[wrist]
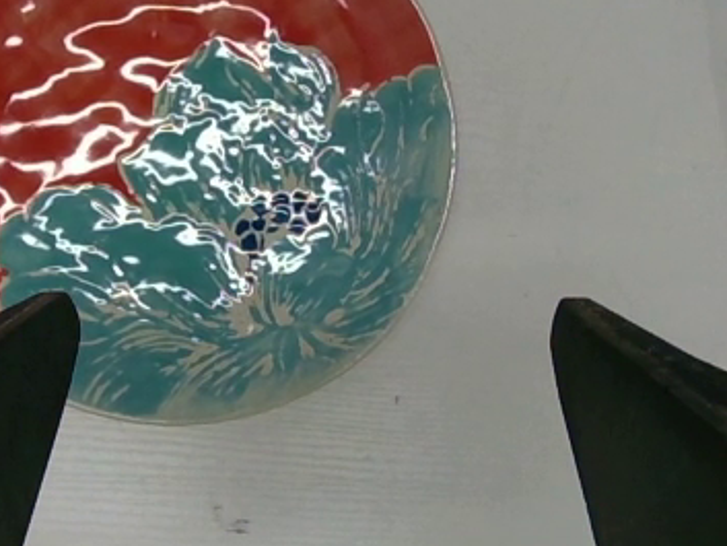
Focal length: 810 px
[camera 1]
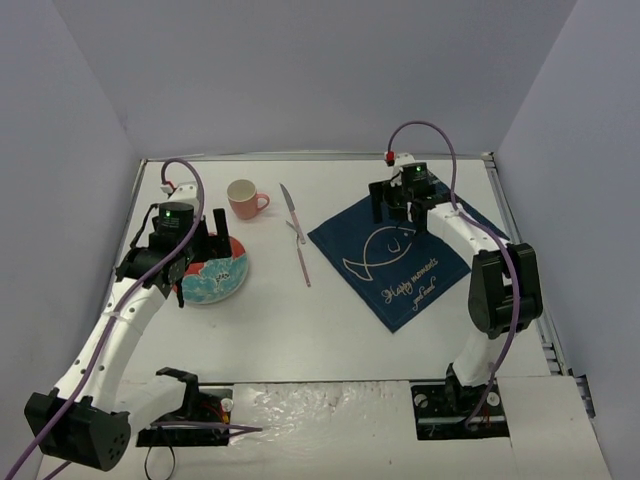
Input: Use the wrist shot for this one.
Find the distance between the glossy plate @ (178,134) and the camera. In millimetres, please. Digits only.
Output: 326
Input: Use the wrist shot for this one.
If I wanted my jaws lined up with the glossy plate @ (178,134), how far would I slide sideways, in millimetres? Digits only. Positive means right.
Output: -62
